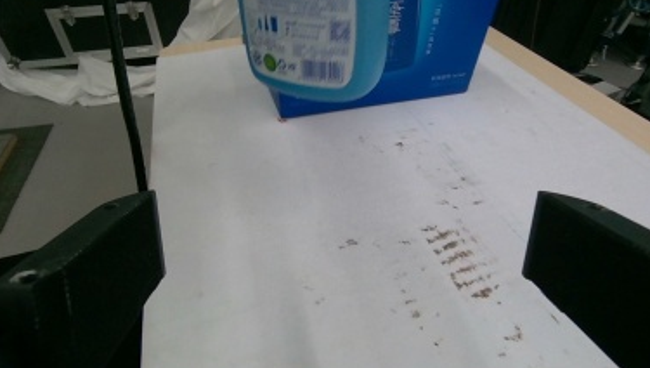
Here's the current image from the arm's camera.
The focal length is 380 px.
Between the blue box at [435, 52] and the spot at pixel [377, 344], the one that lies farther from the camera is the blue box at [435, 52].
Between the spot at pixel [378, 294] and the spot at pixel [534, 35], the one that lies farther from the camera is the spot at pixel [534, 35].
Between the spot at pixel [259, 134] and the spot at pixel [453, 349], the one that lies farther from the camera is the spot at pixel [259, 134].
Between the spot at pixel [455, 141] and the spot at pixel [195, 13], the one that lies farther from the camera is the spot at pixel [195, 13].
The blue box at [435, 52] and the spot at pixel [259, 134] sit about 22.3 cm from each other.
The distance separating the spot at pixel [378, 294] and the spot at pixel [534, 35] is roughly 190.5 cm.
